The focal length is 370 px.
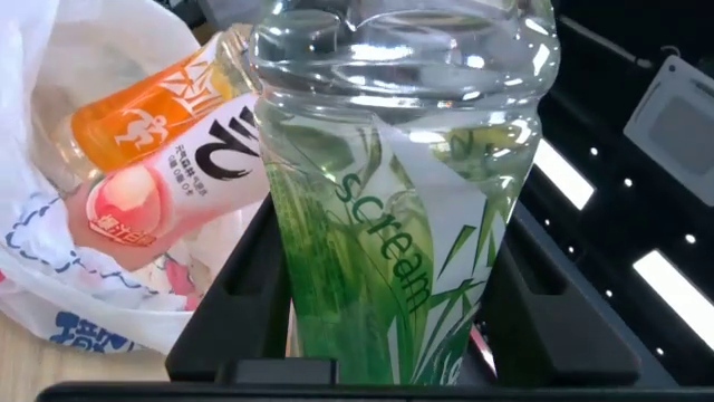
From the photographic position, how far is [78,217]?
21.7 cm

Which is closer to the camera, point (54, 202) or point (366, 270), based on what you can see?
point (366, 270)

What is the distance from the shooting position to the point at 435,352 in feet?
0.314

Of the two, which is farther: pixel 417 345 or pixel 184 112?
pixel 184 112

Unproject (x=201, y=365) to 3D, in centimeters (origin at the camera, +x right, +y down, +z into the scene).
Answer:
(-2.8, 2.9, 6.5)

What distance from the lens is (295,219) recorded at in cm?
8.4

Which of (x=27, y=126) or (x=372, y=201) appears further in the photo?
(x=27, y=126)

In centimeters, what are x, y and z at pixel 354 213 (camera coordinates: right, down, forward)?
(0.0, 0.3, 7.7)

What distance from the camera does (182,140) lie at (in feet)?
0.751

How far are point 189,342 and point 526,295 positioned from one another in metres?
0.070

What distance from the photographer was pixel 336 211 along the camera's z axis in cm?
7.8

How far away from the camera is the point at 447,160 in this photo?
73mm

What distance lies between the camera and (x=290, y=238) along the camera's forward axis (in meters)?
0.088

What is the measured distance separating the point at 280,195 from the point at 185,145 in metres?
0.170

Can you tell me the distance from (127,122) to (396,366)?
0.961 feet

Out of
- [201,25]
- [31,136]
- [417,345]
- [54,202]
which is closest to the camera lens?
[417,345]

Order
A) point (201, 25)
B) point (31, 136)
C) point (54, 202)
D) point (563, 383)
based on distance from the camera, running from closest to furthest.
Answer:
point (563, 383) → point (54, 202) → point (31, 136) → point (201, 25)

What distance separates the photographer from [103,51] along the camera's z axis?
313 mm

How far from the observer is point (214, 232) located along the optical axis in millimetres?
384

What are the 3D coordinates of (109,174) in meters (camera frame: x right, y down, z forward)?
(-0.159, -0.017, 0.235)

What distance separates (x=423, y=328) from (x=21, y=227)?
0.211 m

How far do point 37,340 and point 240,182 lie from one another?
13.6 centimetres

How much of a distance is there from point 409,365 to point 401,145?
0.059 meters
